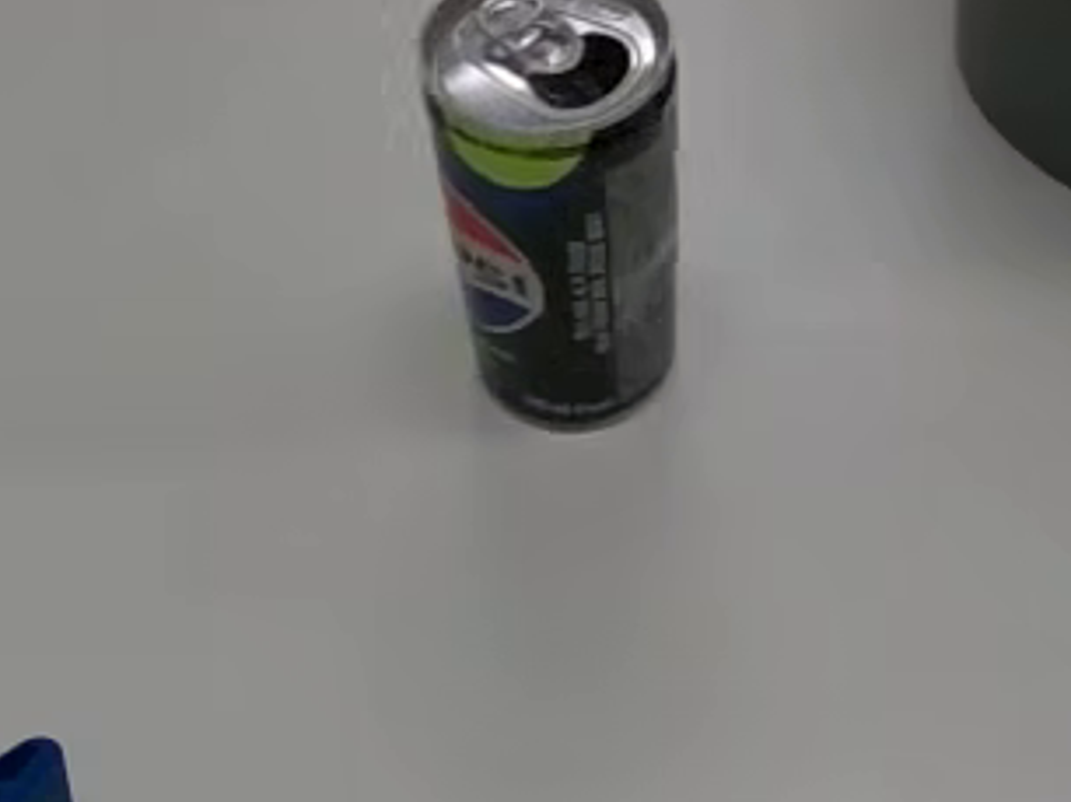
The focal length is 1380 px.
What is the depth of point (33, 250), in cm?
39.1
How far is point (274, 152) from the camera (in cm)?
41.0
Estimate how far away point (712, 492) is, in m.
0.336
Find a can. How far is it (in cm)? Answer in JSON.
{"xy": [554, 120], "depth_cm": 26.7}
